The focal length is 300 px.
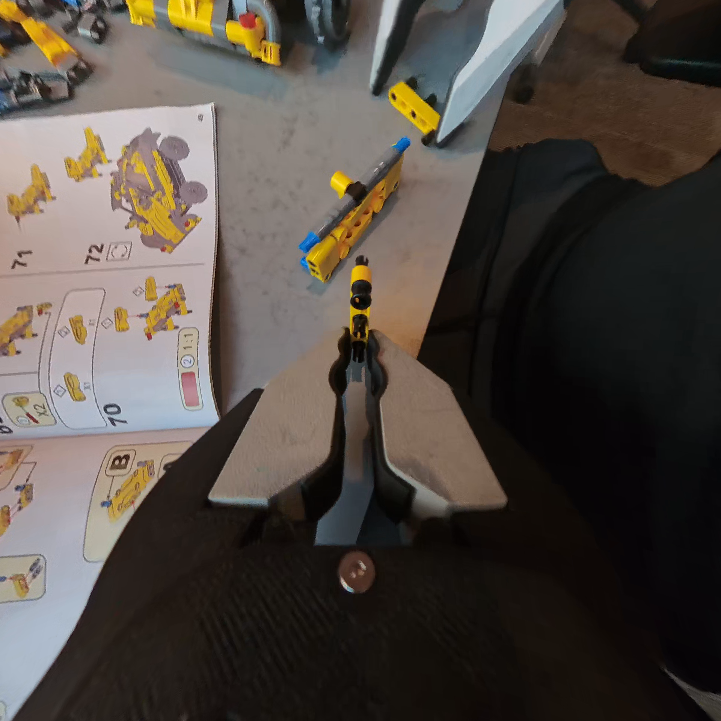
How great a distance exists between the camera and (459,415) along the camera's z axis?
3.36 inches

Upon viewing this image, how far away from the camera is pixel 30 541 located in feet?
0.401

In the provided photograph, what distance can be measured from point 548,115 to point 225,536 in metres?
1.345

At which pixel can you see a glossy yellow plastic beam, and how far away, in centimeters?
(361, 276), 11.4 centimeters

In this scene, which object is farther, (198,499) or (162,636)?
(198,499)

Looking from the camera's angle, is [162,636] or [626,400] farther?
[626,400]

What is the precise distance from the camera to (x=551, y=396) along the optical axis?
18.4 centimetres

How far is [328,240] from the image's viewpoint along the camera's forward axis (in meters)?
0.138

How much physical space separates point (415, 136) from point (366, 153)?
30 millimetres

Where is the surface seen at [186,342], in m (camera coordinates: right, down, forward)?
(-0.081, -0.008, 0.140)

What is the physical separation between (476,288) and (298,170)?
16.3cm

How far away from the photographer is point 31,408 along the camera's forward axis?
136 millimetres

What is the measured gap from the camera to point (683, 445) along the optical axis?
5.20 inches

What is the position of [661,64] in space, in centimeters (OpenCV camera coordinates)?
(23.3, -22.9, 23.4)

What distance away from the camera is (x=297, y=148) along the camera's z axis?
6.76 inches

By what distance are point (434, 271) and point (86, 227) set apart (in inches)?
7.33

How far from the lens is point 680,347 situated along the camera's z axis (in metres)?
0.138

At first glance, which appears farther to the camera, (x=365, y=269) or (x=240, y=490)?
(x=365, y=269)
